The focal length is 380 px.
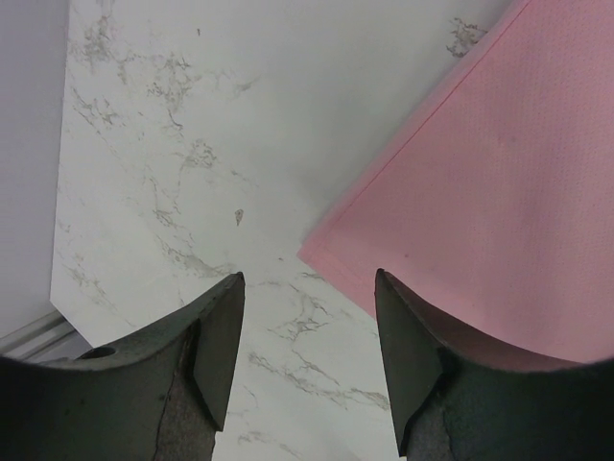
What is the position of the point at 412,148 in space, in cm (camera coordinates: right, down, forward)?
(4.4, -3.7, 16.6)

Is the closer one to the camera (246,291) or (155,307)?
(246,291)

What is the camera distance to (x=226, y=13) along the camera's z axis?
0.19 m

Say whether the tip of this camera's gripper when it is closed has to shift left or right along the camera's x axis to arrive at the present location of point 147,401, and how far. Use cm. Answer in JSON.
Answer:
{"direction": "left", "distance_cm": 2.6}

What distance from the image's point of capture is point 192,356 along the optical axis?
0.278 ft

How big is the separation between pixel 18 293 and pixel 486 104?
0.46 metres

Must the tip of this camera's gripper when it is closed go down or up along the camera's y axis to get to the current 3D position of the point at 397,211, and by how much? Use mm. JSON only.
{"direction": "up", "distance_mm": 28}

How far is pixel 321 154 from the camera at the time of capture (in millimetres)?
190

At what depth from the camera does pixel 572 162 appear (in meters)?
0.14

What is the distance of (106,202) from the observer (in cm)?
30.0

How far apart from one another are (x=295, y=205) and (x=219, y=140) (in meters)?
0.06

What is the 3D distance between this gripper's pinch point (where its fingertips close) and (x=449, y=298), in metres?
0.08

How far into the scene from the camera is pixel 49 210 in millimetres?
345

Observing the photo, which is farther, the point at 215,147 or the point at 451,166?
the point at 215,147

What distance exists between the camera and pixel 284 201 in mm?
212

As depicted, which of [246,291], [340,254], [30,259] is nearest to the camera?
[340,254]

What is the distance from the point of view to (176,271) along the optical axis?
0.941 ft

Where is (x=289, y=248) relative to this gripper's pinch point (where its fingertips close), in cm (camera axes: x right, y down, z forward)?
(-1.2, -0.9, 7.4)

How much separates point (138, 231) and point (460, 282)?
0.778 ft

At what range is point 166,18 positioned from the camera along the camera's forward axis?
0.21 metres

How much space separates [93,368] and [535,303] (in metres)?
0.17

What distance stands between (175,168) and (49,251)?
231 mm

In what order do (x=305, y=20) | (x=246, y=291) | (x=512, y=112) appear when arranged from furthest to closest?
1. (x=246, y=291)
2. (x=305, y=20)
3. (x=512, y=112)

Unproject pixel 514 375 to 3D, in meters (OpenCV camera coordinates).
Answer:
(0.025, 0.018, 0.046)

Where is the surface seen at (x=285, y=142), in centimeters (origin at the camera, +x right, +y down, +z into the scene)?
(-1.4, -4.7, 19.8)

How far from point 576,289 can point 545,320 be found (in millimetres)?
20

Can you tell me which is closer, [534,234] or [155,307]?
[534,234]
